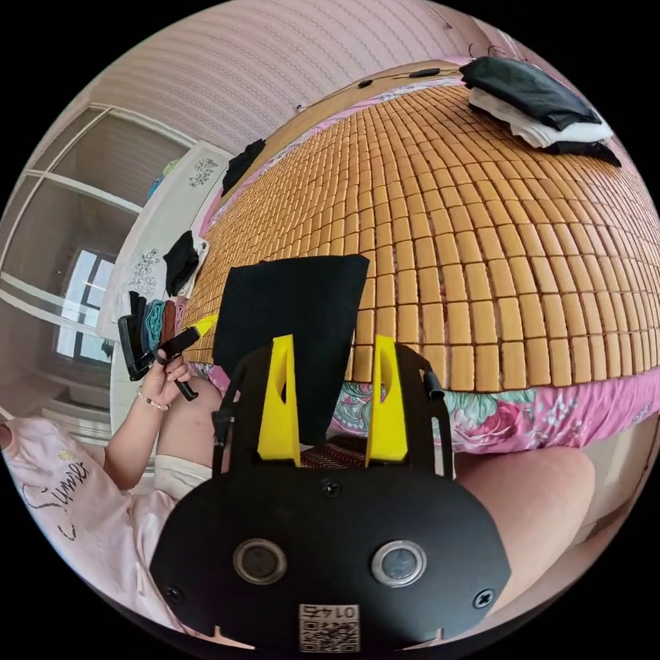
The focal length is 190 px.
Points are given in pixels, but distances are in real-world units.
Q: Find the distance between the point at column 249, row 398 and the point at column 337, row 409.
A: I get 13.2cm.
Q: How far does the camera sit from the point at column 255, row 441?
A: About 6.0cm from the camera.
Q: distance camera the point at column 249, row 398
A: Maybe 7.6cm.
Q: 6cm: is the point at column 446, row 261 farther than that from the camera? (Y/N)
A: Y
